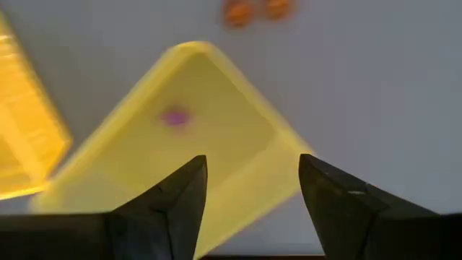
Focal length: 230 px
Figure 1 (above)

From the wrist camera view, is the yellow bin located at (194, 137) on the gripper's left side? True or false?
true
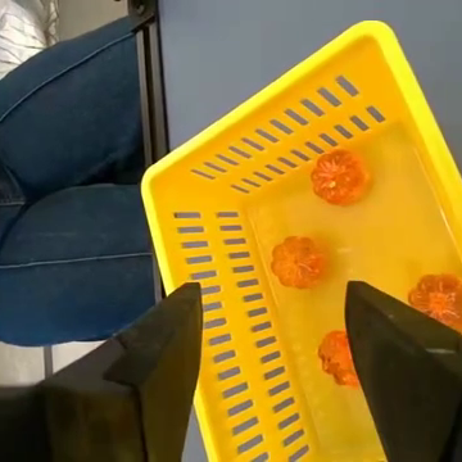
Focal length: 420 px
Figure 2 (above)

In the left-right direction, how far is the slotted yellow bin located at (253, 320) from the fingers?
left: 0.4cm
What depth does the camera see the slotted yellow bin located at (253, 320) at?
roughly 19.3cm
